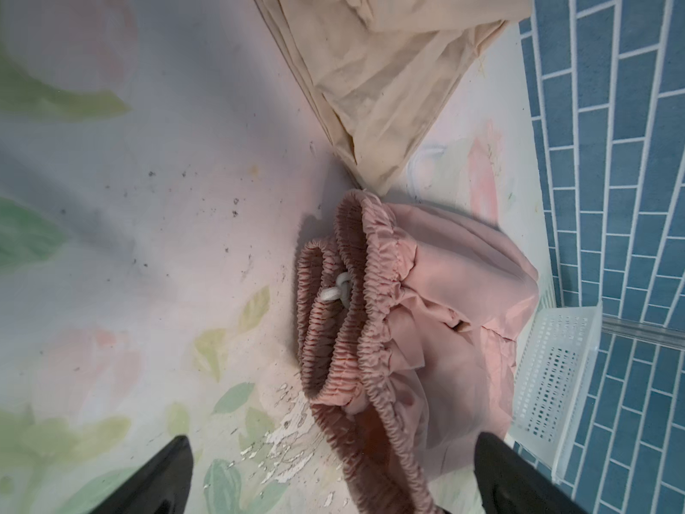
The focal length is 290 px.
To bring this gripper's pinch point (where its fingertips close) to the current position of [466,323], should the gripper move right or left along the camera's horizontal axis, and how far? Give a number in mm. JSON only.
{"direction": "right", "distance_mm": 108}

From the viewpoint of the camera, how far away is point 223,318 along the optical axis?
165mm

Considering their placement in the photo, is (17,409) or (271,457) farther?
(271,457)

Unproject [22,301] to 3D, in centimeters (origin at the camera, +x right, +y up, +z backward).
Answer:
(-12.6, -1.6, -10.8)

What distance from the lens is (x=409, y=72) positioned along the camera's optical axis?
0.245m

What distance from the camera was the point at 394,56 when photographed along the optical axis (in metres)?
0.232

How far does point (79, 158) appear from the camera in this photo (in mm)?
116

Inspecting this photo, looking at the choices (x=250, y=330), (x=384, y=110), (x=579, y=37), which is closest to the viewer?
(x=250, y=330)

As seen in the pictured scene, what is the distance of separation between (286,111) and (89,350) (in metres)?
0.153

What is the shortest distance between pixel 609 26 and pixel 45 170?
544mm

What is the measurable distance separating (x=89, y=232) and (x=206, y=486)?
15.4 cm

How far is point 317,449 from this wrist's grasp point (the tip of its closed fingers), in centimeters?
17.6

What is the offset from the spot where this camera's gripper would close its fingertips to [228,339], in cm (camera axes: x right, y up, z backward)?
(-6.5, 1.0, -7.9)

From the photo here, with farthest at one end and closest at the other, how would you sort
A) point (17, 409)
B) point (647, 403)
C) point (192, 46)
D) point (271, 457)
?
point (647, 403), point (271, 457), point (192, 46), point (17, 409)

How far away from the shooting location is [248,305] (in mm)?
176

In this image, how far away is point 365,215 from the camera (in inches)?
6.51

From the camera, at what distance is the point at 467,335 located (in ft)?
0.836

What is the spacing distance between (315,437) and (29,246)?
21.6cm

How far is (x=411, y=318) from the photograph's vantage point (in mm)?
190

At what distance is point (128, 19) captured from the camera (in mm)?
124

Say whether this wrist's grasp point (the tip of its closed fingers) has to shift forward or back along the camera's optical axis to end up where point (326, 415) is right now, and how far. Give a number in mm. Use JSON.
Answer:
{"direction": "forward", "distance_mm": 87}

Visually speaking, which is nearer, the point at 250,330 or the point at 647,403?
the point at 250,330

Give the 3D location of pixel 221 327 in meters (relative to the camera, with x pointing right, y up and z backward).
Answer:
(-0.072, -0.040, -0.165)

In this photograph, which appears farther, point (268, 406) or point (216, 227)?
point (268, 406)

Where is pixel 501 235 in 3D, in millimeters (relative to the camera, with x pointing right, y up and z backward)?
(211, 24, -396)

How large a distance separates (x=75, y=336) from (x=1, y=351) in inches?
0.86

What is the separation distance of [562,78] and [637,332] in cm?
71.8
